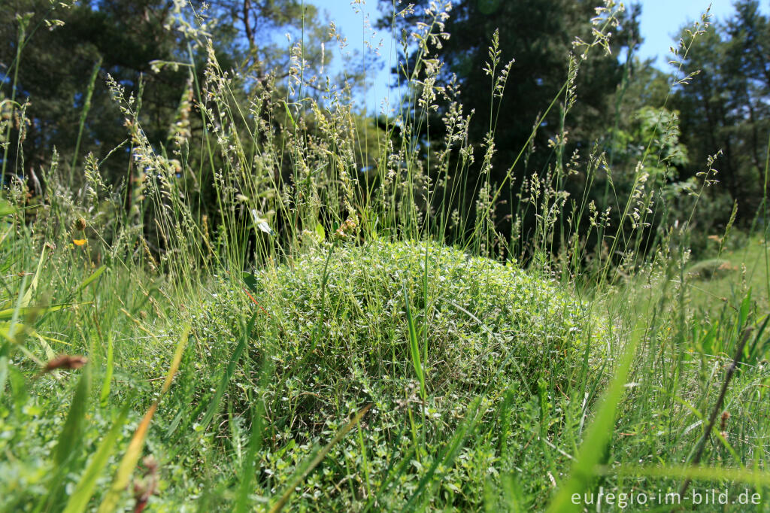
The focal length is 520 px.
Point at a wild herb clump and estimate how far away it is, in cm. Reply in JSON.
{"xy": [392, 362], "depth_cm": 63.5}
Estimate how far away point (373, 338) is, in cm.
66.8
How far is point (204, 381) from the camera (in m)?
0.629
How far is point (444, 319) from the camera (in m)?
0.678
